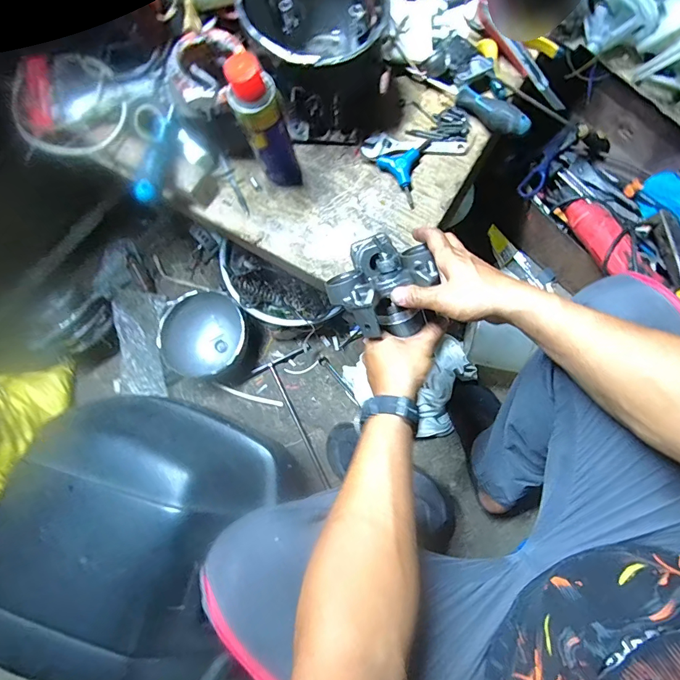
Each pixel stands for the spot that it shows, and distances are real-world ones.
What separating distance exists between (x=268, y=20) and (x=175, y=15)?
0.117 metres

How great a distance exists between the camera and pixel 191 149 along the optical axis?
0.582 meters

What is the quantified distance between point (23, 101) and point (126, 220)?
1.155 feet

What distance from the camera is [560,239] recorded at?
747mm

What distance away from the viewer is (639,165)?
0.736m

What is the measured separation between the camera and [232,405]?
2.798 feet

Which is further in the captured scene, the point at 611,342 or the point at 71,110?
the point at 71,110

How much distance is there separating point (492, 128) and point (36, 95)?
25.01 inches

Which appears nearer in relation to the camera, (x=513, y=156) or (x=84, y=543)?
(x=84, y=543)

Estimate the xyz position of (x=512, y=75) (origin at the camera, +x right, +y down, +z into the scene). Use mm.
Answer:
(260, -392, 586)

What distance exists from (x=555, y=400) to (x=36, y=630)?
2.229 feet

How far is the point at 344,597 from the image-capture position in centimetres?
28.7

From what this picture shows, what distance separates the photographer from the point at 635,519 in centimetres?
37.4

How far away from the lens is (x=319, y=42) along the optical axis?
2.027ft

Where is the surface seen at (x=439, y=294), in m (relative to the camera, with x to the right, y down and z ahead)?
(0.106, -0.047, 0.410)

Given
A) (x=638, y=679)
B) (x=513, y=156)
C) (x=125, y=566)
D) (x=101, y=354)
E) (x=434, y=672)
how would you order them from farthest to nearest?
(x=101, y=354) → (x=513, y=156) → (x=125, y=566) → (x=434, y=672) → (x=638, y=679)

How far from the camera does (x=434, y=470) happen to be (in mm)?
778

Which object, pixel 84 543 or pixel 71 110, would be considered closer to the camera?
pixel 84 543

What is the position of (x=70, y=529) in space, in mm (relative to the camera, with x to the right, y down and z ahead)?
(-331, 237, 527)

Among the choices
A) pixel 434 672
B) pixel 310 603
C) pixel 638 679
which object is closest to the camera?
pixel 638 679

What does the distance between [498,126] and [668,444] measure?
459mm

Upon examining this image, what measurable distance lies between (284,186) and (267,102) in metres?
0.134

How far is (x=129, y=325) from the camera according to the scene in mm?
854
